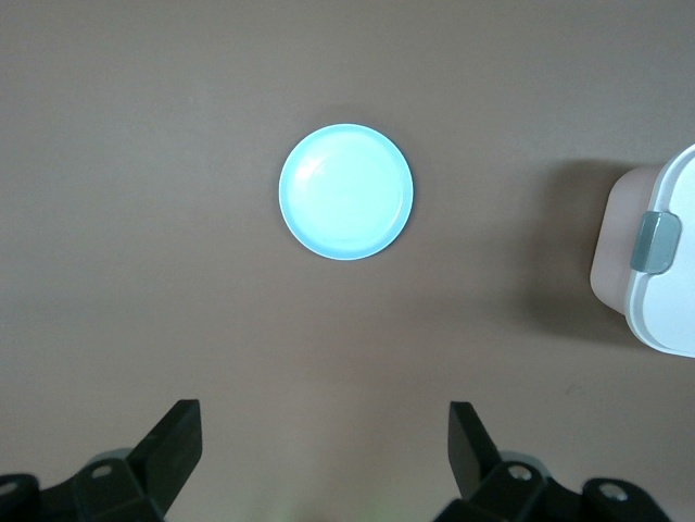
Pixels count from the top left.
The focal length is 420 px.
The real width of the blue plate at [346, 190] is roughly 7.4 in.
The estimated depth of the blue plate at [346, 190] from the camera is 23.3 in.
